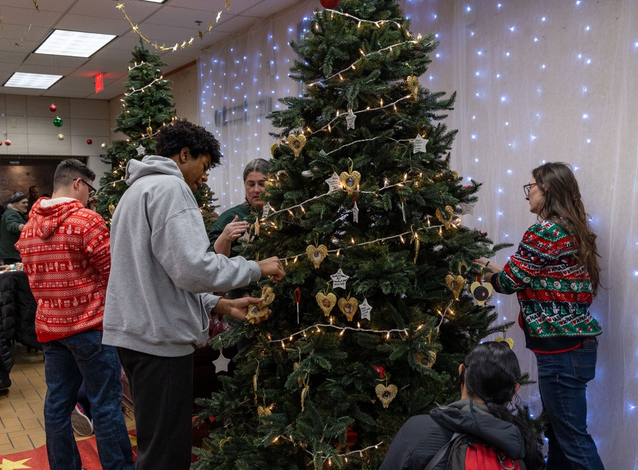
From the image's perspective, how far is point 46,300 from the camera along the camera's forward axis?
268cm

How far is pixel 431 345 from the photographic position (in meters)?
1.95

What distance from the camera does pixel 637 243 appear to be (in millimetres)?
2600

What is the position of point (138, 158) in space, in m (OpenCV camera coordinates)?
(-1.61, -0.69, 5.09)

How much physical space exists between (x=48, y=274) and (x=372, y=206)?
1.59 metres

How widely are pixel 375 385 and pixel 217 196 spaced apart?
5069mm

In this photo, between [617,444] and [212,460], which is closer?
[212,460]

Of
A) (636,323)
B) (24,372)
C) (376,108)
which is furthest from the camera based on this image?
(24,372)

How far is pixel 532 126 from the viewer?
10.3ft

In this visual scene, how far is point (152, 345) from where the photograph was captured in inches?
74.3

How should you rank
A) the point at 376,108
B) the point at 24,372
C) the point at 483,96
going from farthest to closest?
the point at 24,372 → the point at 483,96 → the point at 376,108

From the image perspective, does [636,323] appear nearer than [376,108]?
No

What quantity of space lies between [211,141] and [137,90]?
3373 mm

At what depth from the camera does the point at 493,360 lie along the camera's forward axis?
5.27 feet

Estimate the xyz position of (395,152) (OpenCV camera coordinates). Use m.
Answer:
(0.28, -0.30, 2.10)

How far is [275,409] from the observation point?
220cm

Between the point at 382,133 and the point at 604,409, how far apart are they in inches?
70.6

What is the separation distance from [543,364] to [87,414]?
9.42ft

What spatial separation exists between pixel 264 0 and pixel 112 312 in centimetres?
416

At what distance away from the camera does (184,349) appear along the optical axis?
194cm

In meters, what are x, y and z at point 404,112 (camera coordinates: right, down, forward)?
(0.33, -0.47, 2.18)

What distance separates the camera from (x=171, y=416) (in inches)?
76.2

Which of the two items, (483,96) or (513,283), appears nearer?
(513,283)
